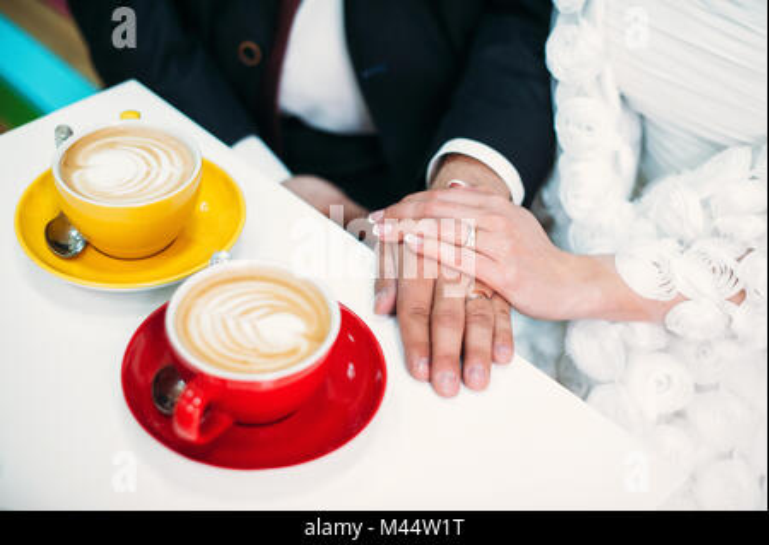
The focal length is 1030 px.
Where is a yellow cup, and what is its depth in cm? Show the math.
Location: (130, 217)
Edges: (62, 209), (193, 207)
Size in pixels = sqrt((193 - 62)**2 + (209 - 207)**2) = 131 px
Physical size ~ 8.7 cm
Distance = focal length * physical size / size in pixels = 1030 * 8.7 / 131 = 68.4 cm
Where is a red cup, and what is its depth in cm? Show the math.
Location: (241, 388)
Edges: (173, 421), (339, 311)
Size in pixels = sqrt((339 - 173)**2 + (421 - 311)**2) = 199 px
Physical size ~ 11.4 cm
Distance = focal length * physical size / size in pixels = 1030 * 11.4 / 199 = 59.0 cm
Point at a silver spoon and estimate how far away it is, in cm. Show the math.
Location: (60, 222)
Edges: (60, 125), (65, 258)
Size in pixels = sqrt((65 - 60)**2 + (258 - 125)**2) = 133 px
Physical size ~ 9.2 cm
Distance = focal length * physical size / size in pixels = 1030 * 9.2 / 133 = 71.2 cm
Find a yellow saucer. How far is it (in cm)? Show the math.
Location: (146, 272)
Edges: (23, 246), (241, 229)
Size in pixels = sqrt((241 - 23)**2 + (246 - 229)**2) = 219 px
Physical size ~ 15.5 cm
Distance = focal length * physical size / size in pixels = 1030 * 15.5 / 219 = 72.9 cm
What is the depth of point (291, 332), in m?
0.61
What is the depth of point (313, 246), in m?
0.77
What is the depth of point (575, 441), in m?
0.66
